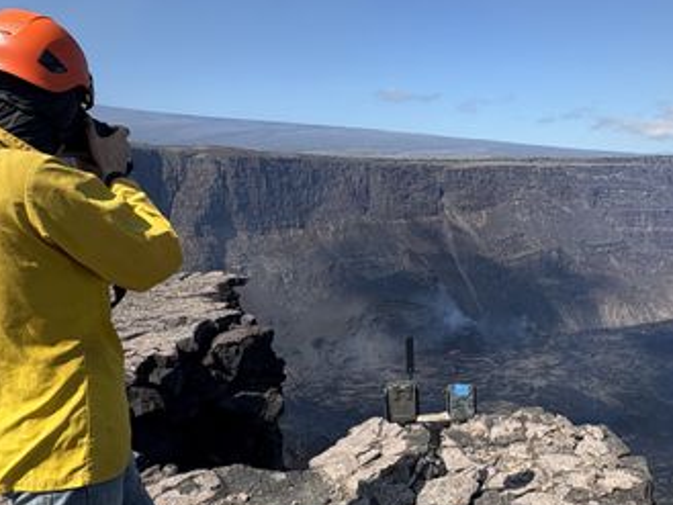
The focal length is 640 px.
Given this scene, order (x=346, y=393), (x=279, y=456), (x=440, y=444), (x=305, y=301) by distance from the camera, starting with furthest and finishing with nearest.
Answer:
1. (x=305, y=301)
2. (x=346, y=393)
3. (x=279, y=456)
4. (x=440, y=444)

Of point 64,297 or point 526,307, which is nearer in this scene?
point 64,297

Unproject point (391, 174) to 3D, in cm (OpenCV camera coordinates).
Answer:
(534, -670, 5714)

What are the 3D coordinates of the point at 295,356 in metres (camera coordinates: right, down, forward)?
(-2.27, 6.87, 41.99)

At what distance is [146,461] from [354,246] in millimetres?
46918

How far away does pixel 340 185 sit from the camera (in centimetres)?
5611

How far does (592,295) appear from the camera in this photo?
5212cm

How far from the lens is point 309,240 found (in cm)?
5245

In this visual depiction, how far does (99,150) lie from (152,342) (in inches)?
348

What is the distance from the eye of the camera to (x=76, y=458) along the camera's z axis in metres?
1.91

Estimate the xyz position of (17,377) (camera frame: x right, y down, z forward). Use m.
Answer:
(-0.84, 0.35, 1.91)

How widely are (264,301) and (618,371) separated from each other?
83.1ft

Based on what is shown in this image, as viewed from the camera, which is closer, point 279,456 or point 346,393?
point 279,456

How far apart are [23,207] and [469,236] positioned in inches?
2163

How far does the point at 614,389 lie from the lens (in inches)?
1465

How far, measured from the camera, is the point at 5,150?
185 cm

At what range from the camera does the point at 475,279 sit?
51.4 metres

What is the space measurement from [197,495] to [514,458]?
2421 millimetres

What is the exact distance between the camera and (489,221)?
186ft

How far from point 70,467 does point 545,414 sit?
507 cm

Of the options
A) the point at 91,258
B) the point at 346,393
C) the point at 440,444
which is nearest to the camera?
the point at 91,258

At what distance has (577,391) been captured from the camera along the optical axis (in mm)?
36990
